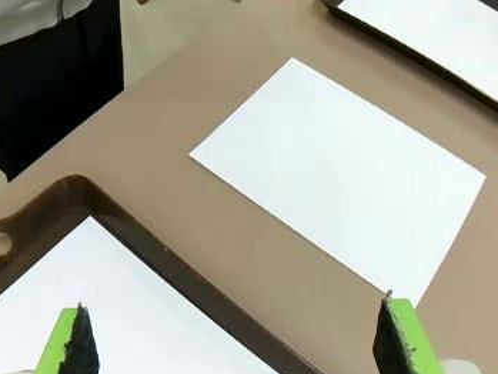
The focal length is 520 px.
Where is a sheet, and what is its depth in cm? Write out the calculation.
Location: (361, 184)
Endpoints: (243, 106), (449, 243)
Apparent size = √((449 − 243)² + (243 − 106)²) = 247 px
Physical size ≈ 29.3 cm
Distance = focal length × physical size ÷ apparent size = 520 × 29.3 ÷ 247 = 61.7 cm
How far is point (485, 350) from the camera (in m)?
0.458
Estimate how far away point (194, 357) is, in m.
0.448
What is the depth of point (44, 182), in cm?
55.6
